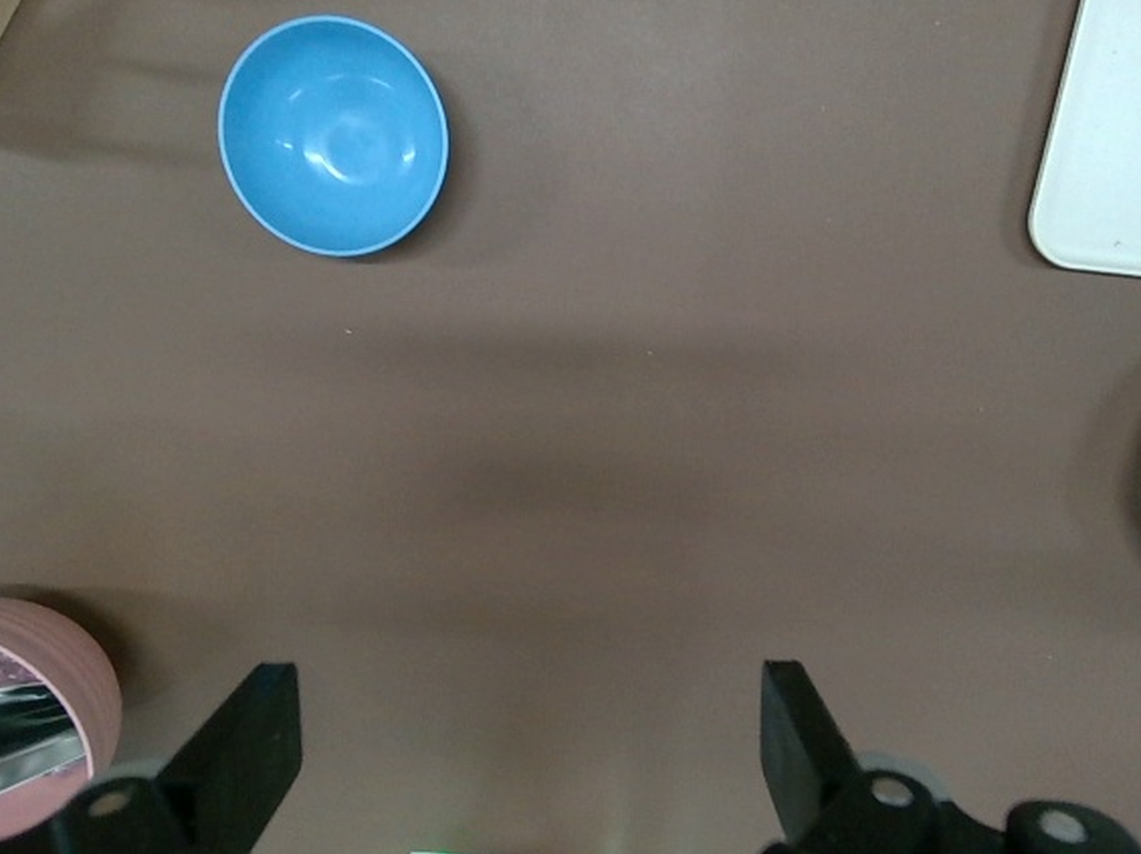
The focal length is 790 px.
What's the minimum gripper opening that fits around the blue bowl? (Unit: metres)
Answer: 0.131 m
